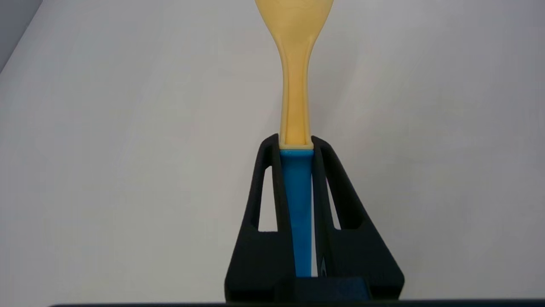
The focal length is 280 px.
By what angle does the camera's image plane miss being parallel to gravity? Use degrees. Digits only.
78
